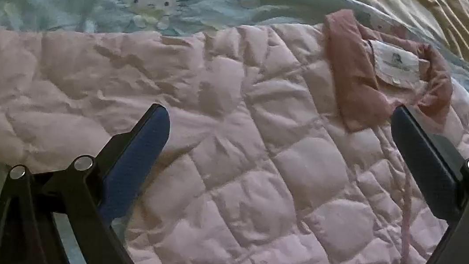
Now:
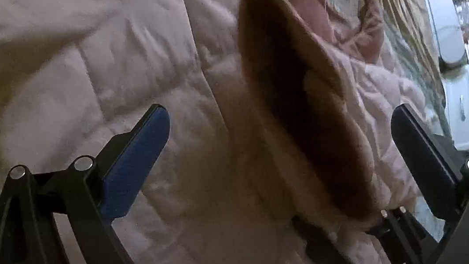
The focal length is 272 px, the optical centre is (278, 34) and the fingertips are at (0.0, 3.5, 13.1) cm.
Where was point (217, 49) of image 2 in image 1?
[279, 144]
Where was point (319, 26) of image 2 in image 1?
[370, 106]
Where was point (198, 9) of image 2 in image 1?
[262, 121]
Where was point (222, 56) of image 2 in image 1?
[284, 147]
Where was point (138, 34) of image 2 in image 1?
[222, 143]
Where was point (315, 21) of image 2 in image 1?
[366, 103]
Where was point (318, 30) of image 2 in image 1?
[370, 109]
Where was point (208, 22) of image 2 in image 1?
[269, 128]
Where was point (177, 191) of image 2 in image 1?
[250, 228]
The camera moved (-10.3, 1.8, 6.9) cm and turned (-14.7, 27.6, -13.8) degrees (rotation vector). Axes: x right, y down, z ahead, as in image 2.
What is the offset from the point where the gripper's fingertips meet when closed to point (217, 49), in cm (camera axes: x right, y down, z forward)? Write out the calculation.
Same point in image 1: (279, 144)
Lens distortion: small
Without the rotation = (279, 144) rotated by (14.7, -27.6, 13.8) degrees = (121, 58)
Parallax in x = 121 - 217 = -96 px
Pixels from centre = 121 - 278 = -157 px
Depth = (focal length * move right - pixels from centre * move ahead) / parallax = (272 * (-10.3) - (-157) * 6.9) / (-96) = (-2801.6 - (-1083.3)) / (-96) = -1718.3 / (-96) = 17.9 cm
Right of the camera = (x - centre x) * depth / focal length = (217 - 278) * 17.9 / 272 = -4.0 cm
Down from the camera = (y - centre y) * depth / focal length = (49 - 34) * 17.9 / 272 = 1.0 cm
From the fingertips = (right, down, depth) - fingertips = (-4.0, 1.0, 17.9) - (0.0, 3.5, 13.1) = (-4.0, -2.5, 4.8) cm
Between the fingers? no
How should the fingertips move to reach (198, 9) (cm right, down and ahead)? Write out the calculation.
Same point in image 1: (262, 121)
Lens distortion: small
Without the rotation = (262, 121) rotated by (14.7, -27.6, 13.8) degrees = (104, 32)
Parallax in x = 104 - 198 = -94 px
Pixels from centre = 104 - 278 = -174 px
Depth = (focal length * move right - pixels from centre * move ahead) / parallax = (272 * (-10.3) - (-174) * 6.9) / (-94) = (-2801.6 - (-1200.6)) / (-94) = -1601 / (-94) = 17.0 cm
Right of the camera = (x - centre x) * depth / focal length = (198 - 278) * 17.0 / 272 = -5.0 cm
Down from the camera = (y - centre y) * depth / focal length = (9 - 34) * 17.0 / 272 = -1.6 cm
From the fingertips = (right, down, depth) - fingertips = (-5.0, -1.6, 17.0) - (0.0, 3.5, 13.1) = (-5.0, -5.1, 3.9) cm
Between the fingers? no
